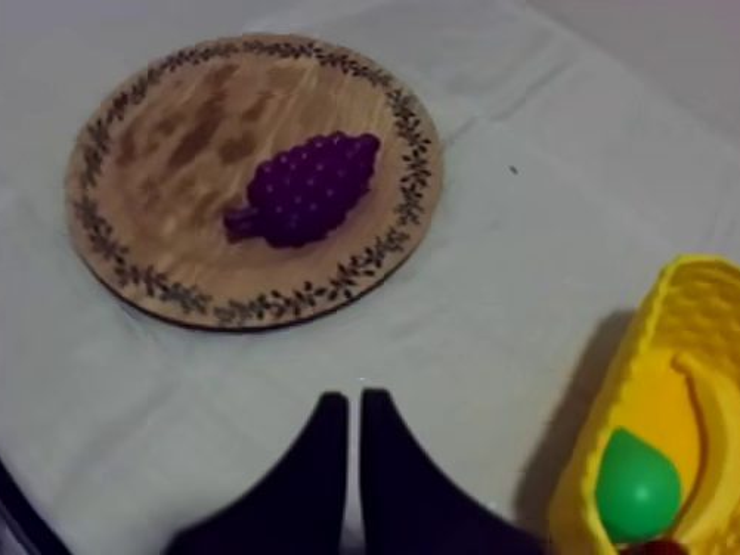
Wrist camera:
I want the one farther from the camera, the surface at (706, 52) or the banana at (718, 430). The surface at (706, 52).
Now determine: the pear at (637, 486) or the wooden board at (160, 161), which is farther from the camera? The wooden board.
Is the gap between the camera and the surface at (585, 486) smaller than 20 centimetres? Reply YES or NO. NO.
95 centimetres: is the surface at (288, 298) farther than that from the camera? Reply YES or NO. NO.
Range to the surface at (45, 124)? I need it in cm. Roughly 45.1 centimetres.
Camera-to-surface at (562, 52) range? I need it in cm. Roughly 56.9 centimetres.
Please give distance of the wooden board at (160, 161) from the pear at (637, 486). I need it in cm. Roughly 41.9 centimetres.
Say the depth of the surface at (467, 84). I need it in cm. Roughly 51.9 centimetres.
